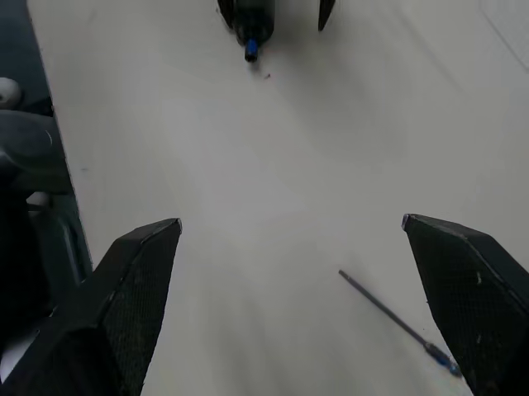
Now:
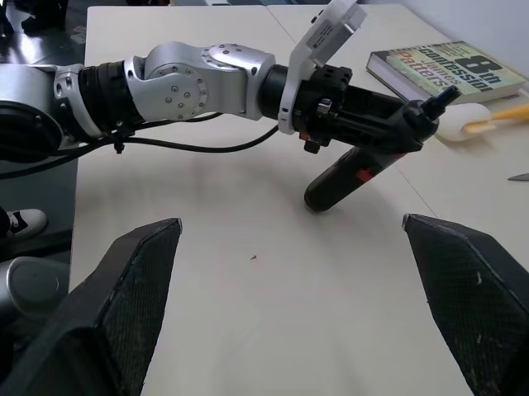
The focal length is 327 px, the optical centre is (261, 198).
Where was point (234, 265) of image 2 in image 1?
[246, 87]
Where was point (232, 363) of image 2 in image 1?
[257, 187]
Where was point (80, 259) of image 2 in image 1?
[64, 94]
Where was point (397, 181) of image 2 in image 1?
out of view
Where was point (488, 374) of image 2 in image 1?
on the gripper
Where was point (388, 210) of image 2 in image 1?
[424, 14]
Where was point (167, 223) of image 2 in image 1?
on the gripper
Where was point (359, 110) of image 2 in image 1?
out of view
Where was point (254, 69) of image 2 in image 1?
out of view
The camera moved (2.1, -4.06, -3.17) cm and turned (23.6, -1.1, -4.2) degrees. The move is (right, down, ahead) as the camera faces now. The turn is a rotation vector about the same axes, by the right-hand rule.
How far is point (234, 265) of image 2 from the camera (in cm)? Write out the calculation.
In image 1: (246, 87)
Lens distortion: small
Without the rotation = (246, 87) rotated by (-23.6, 1.1, 4.2) degrees = (256, 225)
Parallax in y = 225 - 265 = -40 px
Pixels from centre = 225 - 198 = 27 px
Depth = (focal length * move down - pixels from centre * move ahead) / parallax = (327 * (-4.06) - 27 * (-3.17)) / (-40) = (-1327.62 - (-85.59)) / (-40) = -1242.03 / (-40) = 31.1 cm
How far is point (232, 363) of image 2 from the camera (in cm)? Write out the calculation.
In image 1: (257, 187)
Lens distortion: small
Without the rotation = (257, 187) rotated by (-23.6, 1.1, 4.2) degrees = (259, 328)
Parallax in y = 328 - 363 = -35 px
Pixels from centre = 328 - 198 = 130 px
Depth = (focal length * move down - pixels from centre * move ahead) / parallax = (327 * (-4.06) - 130 * (-3.17)) / (-35) = (-1327.62 - (-412.1)) / (-35) = -915.52 / (-35) = 26.2 cm
